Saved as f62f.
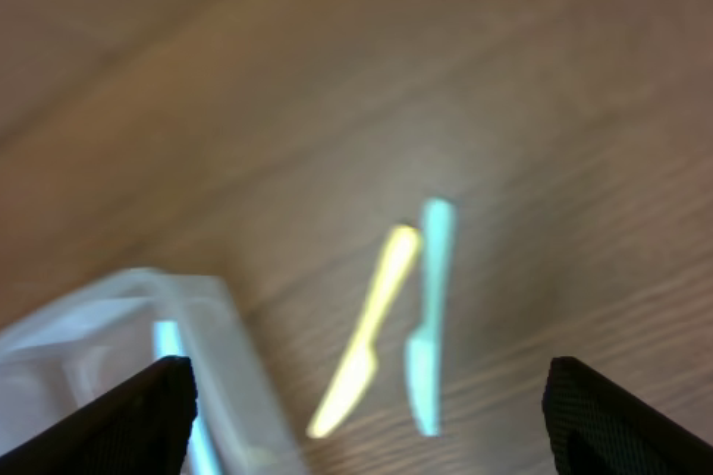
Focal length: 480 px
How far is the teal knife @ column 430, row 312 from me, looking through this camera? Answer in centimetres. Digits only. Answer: 35.7
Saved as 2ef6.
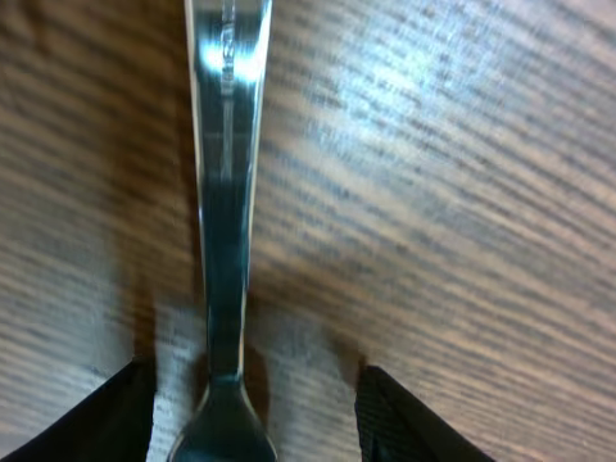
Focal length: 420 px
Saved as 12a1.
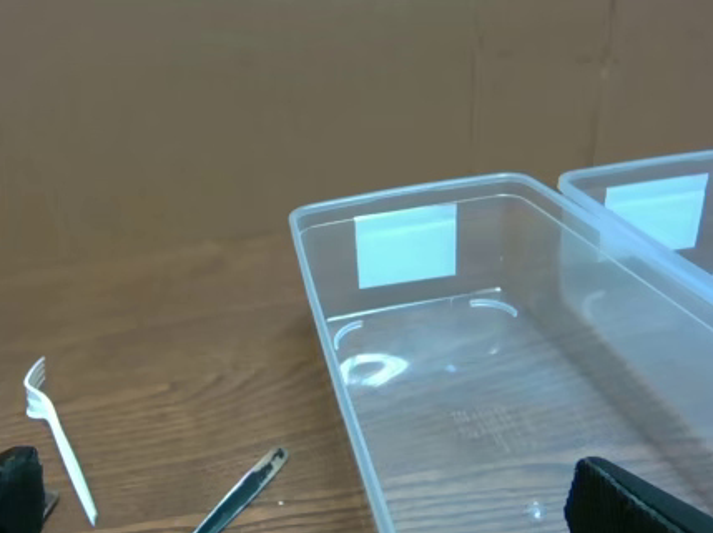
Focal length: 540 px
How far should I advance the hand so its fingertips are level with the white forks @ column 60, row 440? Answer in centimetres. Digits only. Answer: 20.4
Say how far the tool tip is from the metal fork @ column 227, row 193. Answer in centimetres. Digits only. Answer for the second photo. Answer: 4.5
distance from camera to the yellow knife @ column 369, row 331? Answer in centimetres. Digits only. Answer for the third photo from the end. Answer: 36.5
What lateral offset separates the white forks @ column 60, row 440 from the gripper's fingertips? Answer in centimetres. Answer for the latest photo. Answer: 16.6 to the left
